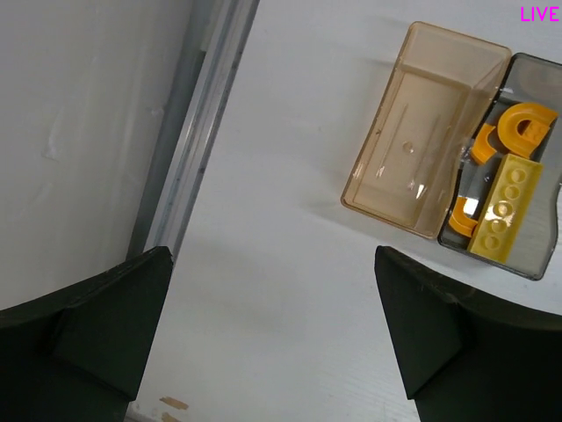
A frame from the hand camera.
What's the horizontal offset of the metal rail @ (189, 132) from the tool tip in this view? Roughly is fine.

10 cm to the left

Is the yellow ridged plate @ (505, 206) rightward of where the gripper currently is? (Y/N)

Y

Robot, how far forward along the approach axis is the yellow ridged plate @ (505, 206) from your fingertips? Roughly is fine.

12 cm

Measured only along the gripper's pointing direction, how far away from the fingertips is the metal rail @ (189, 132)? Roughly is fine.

25 cm

